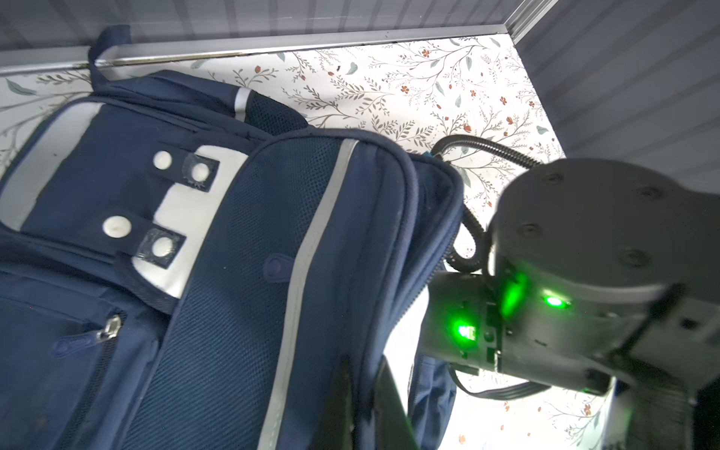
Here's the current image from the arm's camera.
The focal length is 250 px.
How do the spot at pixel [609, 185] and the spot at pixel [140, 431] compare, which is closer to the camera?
Closer: the spot at pixel [609, 185]

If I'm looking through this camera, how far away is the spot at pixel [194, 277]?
The depth is 0.169 m.

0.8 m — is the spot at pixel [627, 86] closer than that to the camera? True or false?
true

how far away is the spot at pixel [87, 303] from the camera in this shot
Roughly 0.170 m from the viewpoint.

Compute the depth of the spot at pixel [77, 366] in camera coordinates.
Approximately 0.162 m.

